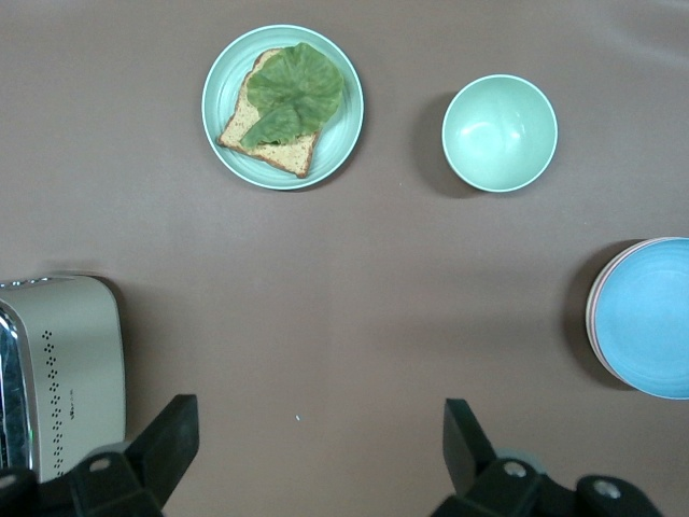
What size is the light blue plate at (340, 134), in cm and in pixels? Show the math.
True size ≈ 20.2 cm
Opposite edges: (283, 25), (283, 189)
Apparent size = 189 − 25 = 164 px
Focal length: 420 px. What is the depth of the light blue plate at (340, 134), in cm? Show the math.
Depth = focal length × true size / apparent size = 420 × 20.2 / 164 = 51.7 cm
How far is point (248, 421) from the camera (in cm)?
55.8
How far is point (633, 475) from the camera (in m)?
0.560
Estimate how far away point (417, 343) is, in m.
0.550
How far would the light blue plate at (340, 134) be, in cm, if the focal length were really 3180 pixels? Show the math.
Depth = focal length × true size / apparent size = 3180 × 20.2 / 164 = 391.7 cm
